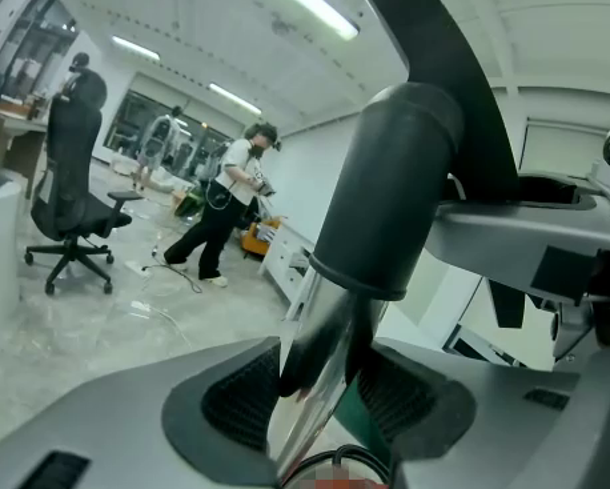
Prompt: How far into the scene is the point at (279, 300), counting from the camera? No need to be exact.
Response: approx. 2.1 metres

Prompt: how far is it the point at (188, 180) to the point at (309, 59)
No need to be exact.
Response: approx. 3.7 metres

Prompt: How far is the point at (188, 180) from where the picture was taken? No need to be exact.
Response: approx. 4.2 metres

